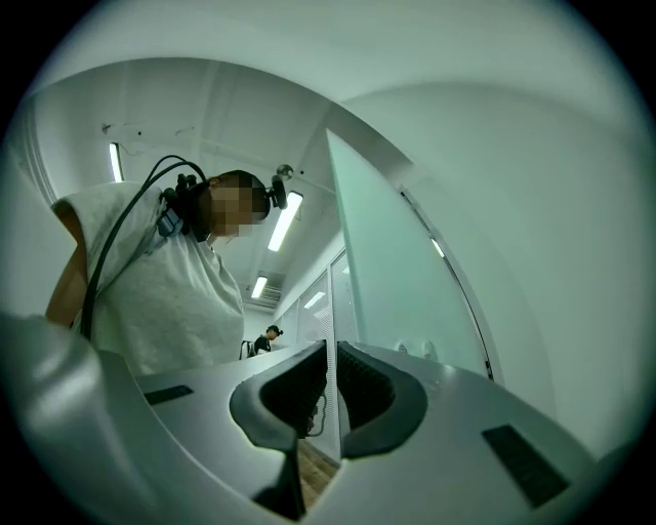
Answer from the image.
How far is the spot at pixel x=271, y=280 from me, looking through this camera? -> ~481.8 centimetres
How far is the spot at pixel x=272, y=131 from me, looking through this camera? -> ~168.9 centimetres
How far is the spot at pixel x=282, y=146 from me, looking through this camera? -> ~187.7 centimetres
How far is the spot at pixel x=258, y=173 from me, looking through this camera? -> ~216.7 centimetres
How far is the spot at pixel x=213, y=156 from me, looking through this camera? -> ~176.6 centimetres
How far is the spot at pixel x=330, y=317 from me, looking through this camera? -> ~176.4 centimetres
